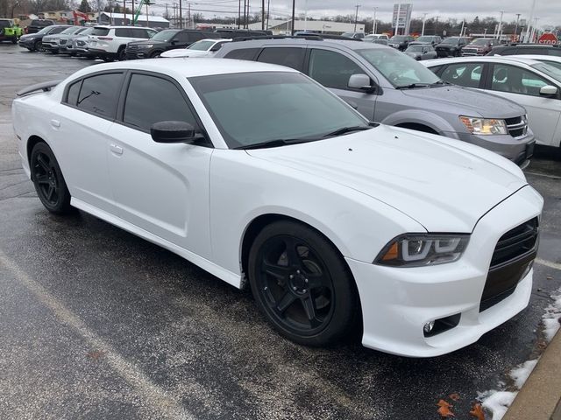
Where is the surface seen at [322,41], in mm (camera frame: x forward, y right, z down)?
(6824, 572, -2320)

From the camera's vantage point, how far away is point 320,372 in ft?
9.13

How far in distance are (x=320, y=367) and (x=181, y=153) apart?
1.67 meters

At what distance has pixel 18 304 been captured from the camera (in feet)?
11.3

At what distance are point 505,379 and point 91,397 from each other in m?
2.22

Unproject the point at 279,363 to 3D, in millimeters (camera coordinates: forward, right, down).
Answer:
(2859, -8, 886)

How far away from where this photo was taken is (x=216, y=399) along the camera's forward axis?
2.56 meters

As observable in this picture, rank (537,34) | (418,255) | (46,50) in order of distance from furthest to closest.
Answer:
(537,34) > (46,50) > (418,255)

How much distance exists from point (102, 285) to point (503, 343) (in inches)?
111

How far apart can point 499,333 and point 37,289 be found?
3.23m

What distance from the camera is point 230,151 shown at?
3.20 metres

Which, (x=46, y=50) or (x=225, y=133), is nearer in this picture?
(x=225, y=133)

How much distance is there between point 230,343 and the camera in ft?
10.0

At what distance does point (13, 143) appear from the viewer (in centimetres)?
808

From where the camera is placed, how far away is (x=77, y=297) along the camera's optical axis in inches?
139

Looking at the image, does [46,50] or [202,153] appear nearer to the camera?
[202,153]

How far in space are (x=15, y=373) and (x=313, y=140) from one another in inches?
90.9

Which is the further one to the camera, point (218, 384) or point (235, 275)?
point (235, 275)

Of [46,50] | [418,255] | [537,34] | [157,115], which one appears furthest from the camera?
[537,34]

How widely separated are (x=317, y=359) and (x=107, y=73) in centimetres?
306

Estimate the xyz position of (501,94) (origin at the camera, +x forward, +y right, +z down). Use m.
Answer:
(7.86, 3.50, -1.82)

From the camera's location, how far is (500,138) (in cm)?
573

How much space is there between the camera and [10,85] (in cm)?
1573
